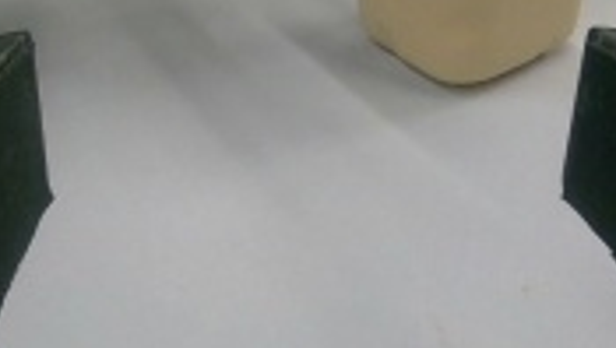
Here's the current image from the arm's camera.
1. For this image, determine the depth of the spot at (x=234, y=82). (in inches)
approximately 14.2 inches
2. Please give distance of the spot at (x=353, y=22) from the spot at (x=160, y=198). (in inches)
approximately 6.2 inches
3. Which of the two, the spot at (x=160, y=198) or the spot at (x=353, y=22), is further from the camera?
the spot at (x=353, y=22)
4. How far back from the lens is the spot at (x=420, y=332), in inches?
approximately 9.7 inches
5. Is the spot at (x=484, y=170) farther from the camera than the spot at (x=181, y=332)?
yes
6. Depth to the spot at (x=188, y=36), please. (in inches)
approximately 15.7 inches
